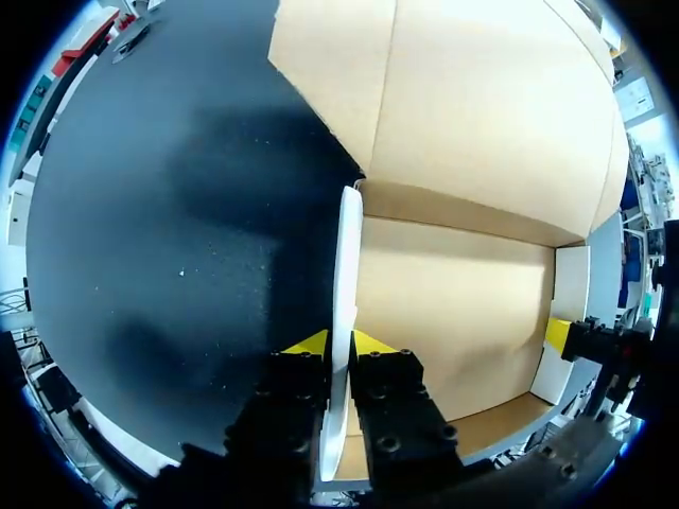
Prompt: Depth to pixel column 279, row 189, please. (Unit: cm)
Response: 10.8 centimetres

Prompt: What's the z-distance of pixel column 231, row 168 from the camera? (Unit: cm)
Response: 10.6 centimetres

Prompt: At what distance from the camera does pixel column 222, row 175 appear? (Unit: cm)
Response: 10.5 centimetres

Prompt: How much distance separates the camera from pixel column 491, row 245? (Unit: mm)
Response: 115 millimetres

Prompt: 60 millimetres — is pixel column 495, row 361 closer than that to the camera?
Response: no

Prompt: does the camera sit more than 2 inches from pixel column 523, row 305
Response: yes

